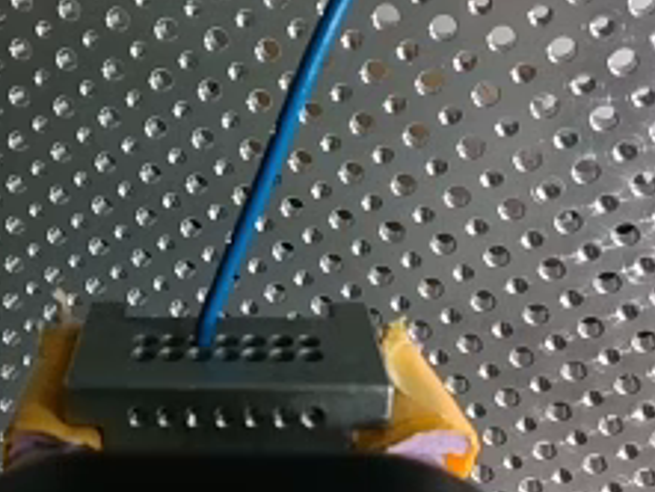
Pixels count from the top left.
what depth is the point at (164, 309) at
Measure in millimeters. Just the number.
387
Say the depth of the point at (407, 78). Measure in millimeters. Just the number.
328
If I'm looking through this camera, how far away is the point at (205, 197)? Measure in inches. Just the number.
14.2
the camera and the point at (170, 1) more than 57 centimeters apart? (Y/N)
N
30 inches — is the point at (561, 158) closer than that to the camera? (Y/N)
Y
